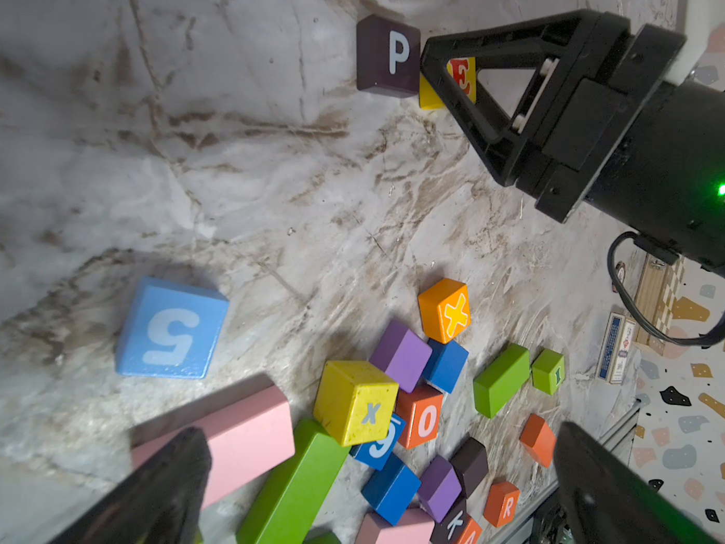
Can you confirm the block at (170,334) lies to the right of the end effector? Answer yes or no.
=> no
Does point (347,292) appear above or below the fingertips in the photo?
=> above
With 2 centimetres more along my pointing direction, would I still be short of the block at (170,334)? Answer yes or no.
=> yes
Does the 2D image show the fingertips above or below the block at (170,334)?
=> below
